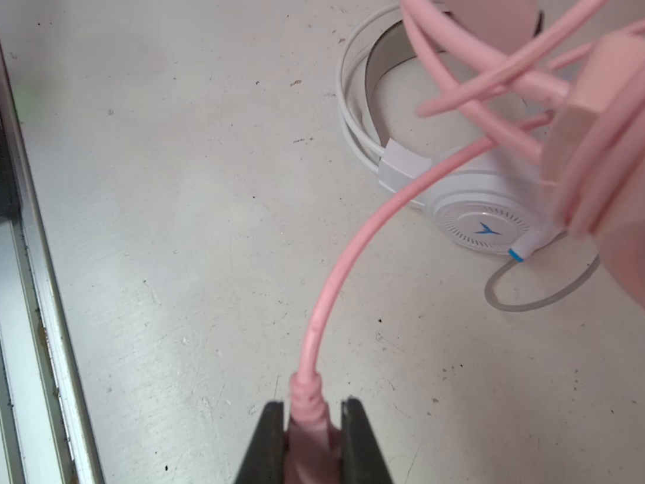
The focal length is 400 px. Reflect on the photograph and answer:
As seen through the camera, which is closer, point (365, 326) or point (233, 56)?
point (365, 326)

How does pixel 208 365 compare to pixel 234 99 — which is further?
pixel 234 99

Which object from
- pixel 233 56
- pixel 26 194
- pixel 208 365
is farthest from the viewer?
pixel 233 56

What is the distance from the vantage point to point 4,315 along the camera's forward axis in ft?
0.960

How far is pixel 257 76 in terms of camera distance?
13.85 inches

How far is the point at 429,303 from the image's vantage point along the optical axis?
0.313 metres

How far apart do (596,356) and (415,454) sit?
0.154 meters

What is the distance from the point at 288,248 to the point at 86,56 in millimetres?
254

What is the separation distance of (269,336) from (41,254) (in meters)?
0.185

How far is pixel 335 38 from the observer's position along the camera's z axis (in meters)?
0.367

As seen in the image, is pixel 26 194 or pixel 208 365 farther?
pixel 26 194

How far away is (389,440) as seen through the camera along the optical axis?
29.0cm

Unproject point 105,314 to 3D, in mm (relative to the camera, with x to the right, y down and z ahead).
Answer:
(-161, 48, 298)

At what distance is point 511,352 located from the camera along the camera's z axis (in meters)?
0.309

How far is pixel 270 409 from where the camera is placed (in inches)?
3.30

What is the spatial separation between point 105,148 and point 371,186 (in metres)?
0.228

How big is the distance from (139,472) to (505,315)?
0.279 metres

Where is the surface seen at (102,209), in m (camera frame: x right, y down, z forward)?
(-0.178, -0.026, 0.315)

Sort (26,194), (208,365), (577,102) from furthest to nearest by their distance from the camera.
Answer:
(26,194) > (208,365) > (577,102)

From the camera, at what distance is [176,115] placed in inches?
13.32

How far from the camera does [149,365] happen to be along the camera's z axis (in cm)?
29.1

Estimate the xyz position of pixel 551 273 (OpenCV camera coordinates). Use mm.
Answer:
(182, 22, 325)

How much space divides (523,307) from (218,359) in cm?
23.3
